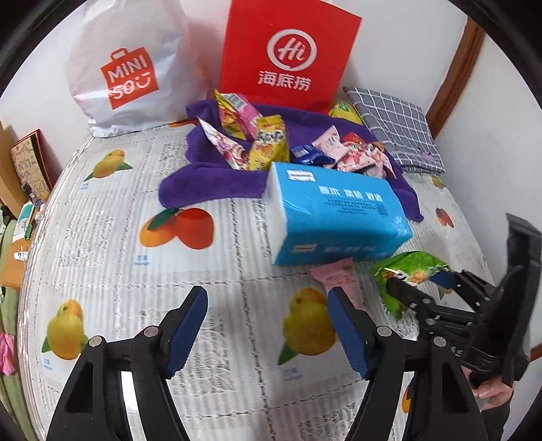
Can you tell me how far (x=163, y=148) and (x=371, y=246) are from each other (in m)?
0.308

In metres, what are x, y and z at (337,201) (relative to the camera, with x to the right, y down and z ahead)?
(0.064, -0.031, 0.182)

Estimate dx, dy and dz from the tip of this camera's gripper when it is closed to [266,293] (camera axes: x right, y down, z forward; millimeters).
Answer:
(-1, 18, 56)

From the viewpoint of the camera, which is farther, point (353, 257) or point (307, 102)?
point (307, 102)

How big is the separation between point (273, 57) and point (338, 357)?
0.426 m

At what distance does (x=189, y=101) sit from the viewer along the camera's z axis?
11.39 inches

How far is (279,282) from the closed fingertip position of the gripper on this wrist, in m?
0.066

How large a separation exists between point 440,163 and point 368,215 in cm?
53.2

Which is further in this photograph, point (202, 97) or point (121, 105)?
point (202, 97)

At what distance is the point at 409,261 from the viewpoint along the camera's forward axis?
0.166 metres

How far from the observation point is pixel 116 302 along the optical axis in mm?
150

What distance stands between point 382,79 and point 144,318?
0.709 meters

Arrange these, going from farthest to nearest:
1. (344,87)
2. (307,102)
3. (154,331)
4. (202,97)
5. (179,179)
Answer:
(344,87) → (307,102) → (202,97) → (179,179) → (154,331)

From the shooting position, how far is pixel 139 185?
22.5 cm

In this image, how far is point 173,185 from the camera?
0.659 feet

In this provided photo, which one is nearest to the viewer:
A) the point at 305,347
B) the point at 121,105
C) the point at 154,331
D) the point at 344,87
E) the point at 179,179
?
the point at 154,331

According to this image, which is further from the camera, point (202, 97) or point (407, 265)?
point (202, 97)

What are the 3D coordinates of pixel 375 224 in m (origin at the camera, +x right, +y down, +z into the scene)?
(0.104, -0.011, 0.181)

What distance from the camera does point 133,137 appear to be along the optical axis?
0.910 feet

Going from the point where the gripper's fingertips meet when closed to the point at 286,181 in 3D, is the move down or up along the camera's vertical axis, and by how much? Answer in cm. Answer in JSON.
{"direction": "up", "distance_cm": 8.4}

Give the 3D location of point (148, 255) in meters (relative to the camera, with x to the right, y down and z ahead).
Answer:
(-0.117, 0.019, 0.182)

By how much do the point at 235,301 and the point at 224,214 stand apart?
0.097 m

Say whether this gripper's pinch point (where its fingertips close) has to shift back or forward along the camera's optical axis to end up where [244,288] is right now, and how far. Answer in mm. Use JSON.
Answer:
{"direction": "forward", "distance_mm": 55}

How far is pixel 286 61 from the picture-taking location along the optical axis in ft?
0.870

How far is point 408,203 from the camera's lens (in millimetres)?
273

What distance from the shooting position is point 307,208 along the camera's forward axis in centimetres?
17.2

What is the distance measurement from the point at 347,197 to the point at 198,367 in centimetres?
20.2
